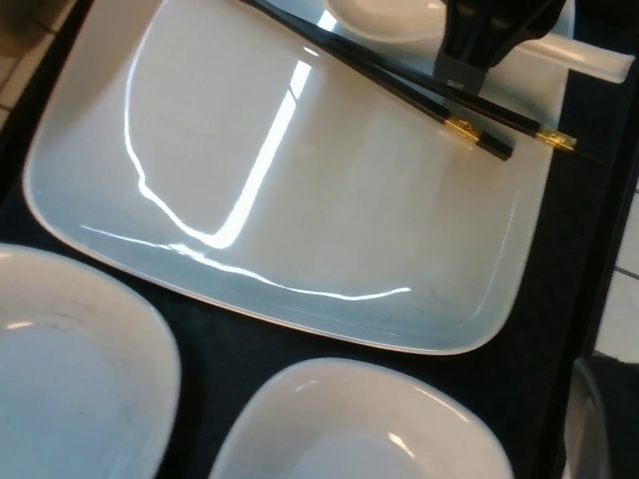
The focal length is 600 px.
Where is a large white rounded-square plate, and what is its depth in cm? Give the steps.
Pixel: (236, 171)
Endpoints: (57, 85), (522, 273)
Span in the image = √((522 − 57)² + (273 − 85)²) = 502 px
True span ≈ 24.0 cm
Depth = focal length × true span / span in the image = 600 × 24.0 / 502 = 28.7 cm
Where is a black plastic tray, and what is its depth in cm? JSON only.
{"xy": [505, 378], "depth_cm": 29.6}
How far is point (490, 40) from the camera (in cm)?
22.2
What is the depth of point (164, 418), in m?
0.25
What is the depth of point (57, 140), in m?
0.28
